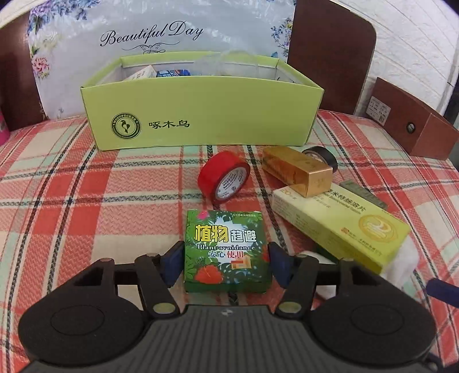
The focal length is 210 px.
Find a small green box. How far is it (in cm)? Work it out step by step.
Location: (227, 252)
Edges: (184, 250), (268, 251)
Apparent size = √((268 - 184)² + (251 - 250)²) = 84 px
True size ≈ 5.4 cm
Depth = focal length · true size / apparent size = 210 · 5.4 / 84 = 13.5 cm
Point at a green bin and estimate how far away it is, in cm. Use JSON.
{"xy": [201, 115], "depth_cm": 22.3}
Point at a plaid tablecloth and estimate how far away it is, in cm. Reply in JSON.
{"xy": [86, 207], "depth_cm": 17.8}
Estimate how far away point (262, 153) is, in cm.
23.6
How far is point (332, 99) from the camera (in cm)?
39.4
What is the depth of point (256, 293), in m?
0.144
